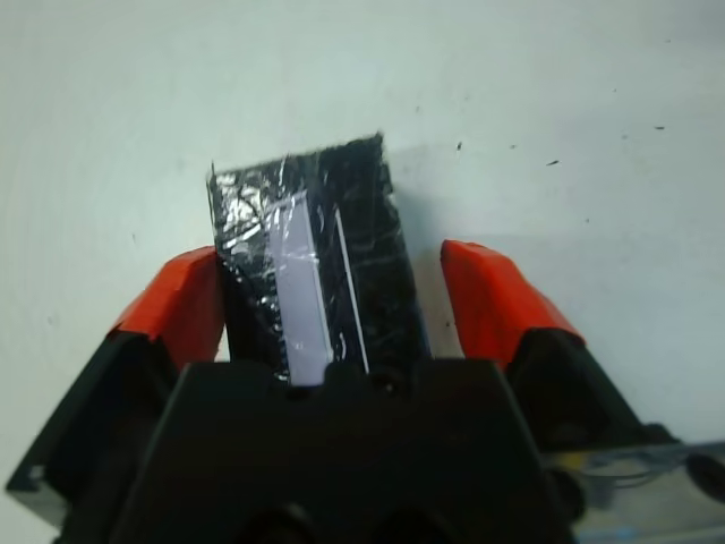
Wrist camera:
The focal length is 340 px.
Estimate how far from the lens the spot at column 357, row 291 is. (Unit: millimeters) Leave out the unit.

81

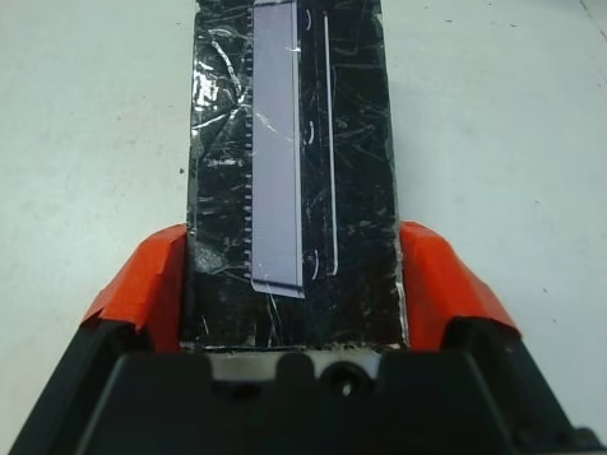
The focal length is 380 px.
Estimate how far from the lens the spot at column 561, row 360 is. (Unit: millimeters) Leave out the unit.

119

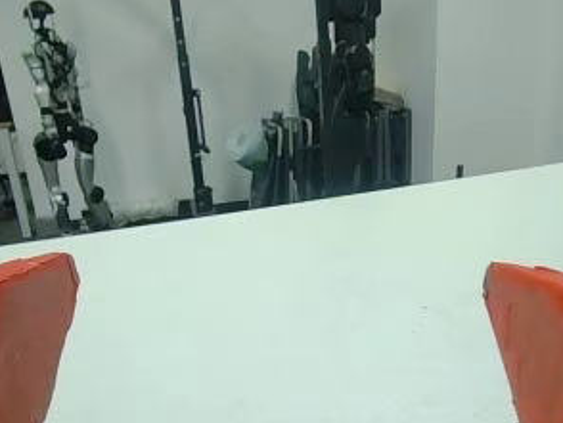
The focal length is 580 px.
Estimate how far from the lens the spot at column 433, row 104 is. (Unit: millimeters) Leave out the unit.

2465

